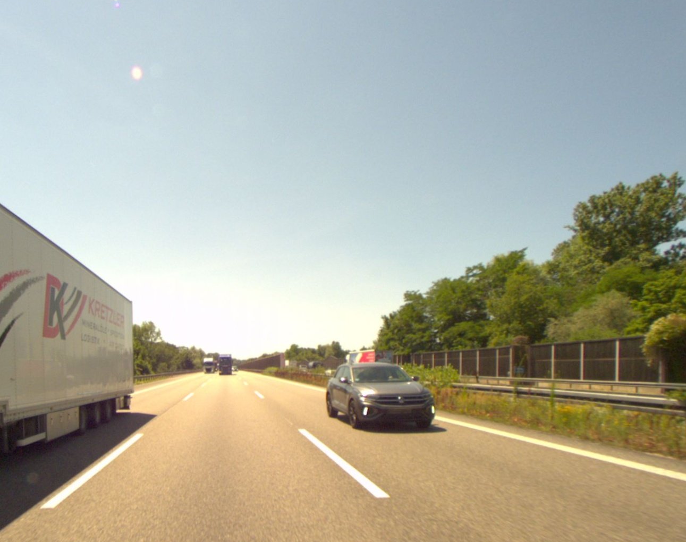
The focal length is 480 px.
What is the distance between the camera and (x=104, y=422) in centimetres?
1200

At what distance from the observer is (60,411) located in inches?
318

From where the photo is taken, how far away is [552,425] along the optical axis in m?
10.9

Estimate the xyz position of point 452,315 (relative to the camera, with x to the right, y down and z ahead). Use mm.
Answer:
(13723, 6405, 70452)

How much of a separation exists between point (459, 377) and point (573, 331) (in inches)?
1378

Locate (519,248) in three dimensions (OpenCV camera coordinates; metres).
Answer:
(21.50, -2.02, 72.26)

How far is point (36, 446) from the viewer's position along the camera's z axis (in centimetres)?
685

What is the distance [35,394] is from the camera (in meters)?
6.95

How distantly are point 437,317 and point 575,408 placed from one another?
2405 inches

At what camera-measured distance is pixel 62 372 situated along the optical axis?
27.4 feet

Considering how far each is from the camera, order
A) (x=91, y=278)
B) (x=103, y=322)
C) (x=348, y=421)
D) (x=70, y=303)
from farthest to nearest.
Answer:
(x=348, y=421), (x=103, y=322), (x=91, y=278), (x=70, y=303)

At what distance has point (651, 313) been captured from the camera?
4276 cm

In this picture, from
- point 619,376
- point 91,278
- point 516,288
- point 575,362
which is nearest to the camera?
point 91,278

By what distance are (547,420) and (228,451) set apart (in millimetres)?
8256

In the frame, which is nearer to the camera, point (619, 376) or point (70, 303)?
point (70, 303)

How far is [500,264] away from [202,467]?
6917 cm

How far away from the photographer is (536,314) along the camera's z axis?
5924 centimetres

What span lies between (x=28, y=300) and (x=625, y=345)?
41057mm

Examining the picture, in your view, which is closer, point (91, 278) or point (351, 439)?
point (351, 439)

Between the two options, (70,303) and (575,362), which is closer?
(70,303)

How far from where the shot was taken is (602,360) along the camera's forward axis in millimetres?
41906

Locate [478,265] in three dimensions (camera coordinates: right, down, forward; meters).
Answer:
(17.28, -0.04, 74.47)

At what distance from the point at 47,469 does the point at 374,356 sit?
207 ft
